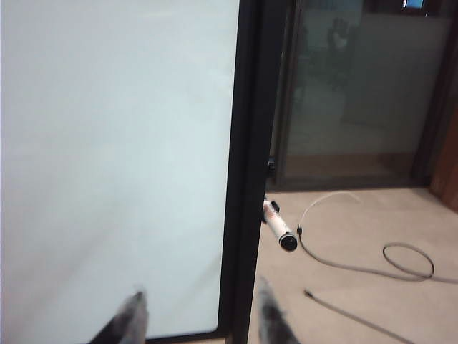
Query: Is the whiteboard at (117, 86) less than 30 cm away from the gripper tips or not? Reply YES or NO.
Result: YES
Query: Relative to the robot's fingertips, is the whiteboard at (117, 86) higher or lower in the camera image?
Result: higher
